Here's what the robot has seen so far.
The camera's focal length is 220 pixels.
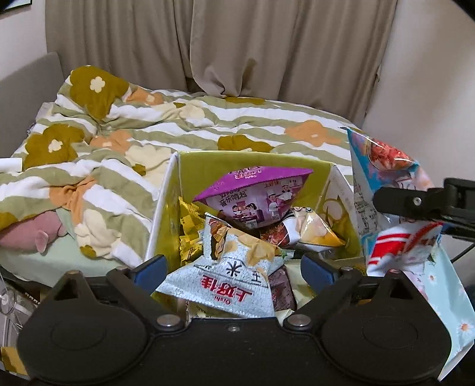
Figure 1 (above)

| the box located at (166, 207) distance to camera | 237 millimetres |
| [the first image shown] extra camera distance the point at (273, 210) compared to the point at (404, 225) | 158 millimetres |
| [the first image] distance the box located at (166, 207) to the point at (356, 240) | 242 millimetres |
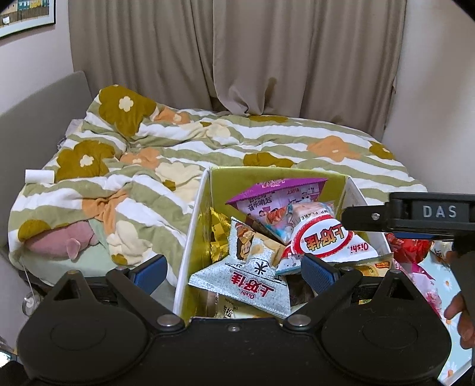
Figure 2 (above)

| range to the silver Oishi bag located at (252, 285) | 208 millimetres |
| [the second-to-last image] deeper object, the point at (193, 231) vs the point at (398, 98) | The point at (398, 98) |
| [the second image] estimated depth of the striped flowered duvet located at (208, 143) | 961 millimetres |
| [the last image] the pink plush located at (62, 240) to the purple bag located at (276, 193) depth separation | 235 millimetres |
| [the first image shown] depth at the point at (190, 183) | 312 millimetres |
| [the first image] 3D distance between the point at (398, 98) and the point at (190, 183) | 1396 millimetres |
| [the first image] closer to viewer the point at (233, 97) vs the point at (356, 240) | The point at (356, 240) |
